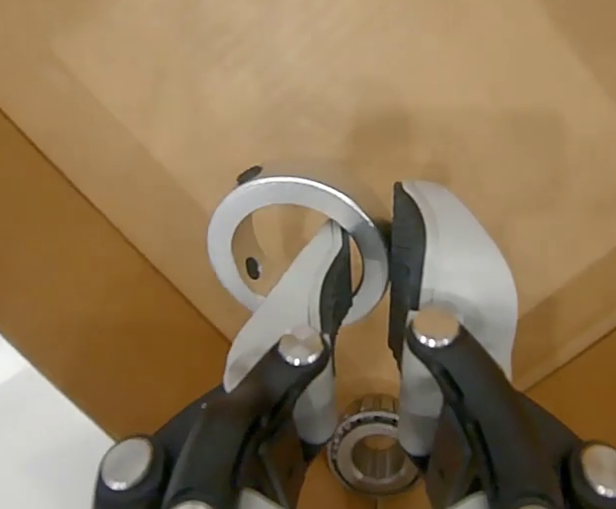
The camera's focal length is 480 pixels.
Which one is less deep in the scene, the point at (442, 499) or the point at (0, 201)?
Answer:
the point at (442, 499)
In three-dimensional space, how far apart are the point at (259, 433) and the point at (442, 499)?
Answer:
3.5 centimeters
Judging from the image, how far is the point at (483, 102) from the point at (0, 201)?
Answer:
15.9 centimeters
What distance separates the point at (483, 102) from the camera?
Answer:
15.0 centimeters
I need the actual distance from the point at (502, 88) to the point at (114, 116), not the on-screen one.
Answer:
13.8 centimeters
Estimate the camera's range to the point at (114, 116).
Answer:
17.4 centimeters
